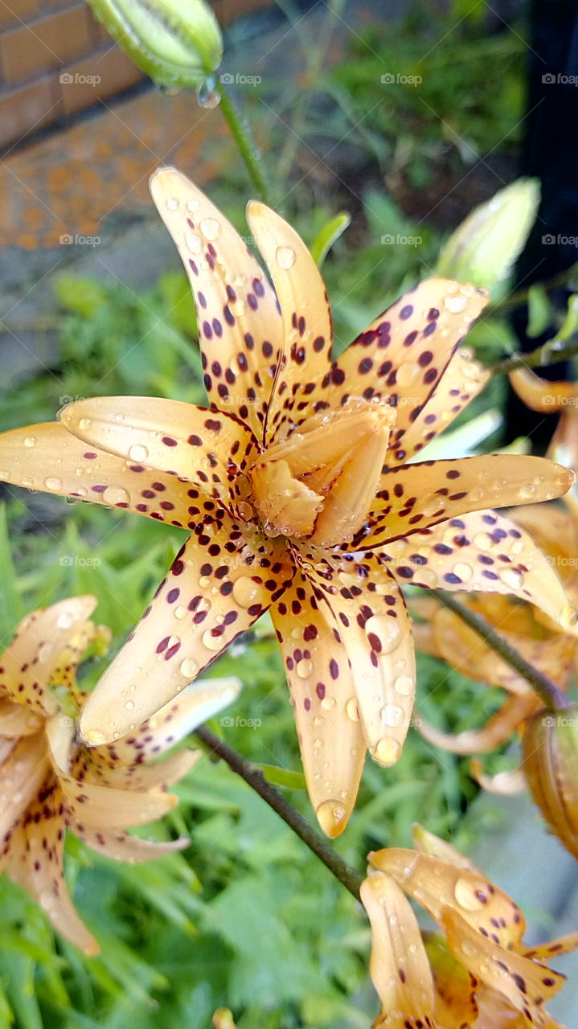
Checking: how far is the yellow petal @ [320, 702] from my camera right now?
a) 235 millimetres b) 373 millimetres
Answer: a
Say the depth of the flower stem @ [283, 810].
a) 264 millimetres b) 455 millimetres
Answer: a
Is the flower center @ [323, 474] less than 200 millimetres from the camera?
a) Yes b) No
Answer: b
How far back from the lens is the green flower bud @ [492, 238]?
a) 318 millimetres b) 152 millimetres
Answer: a
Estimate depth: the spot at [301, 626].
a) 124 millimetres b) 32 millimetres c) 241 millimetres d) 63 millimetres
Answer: c
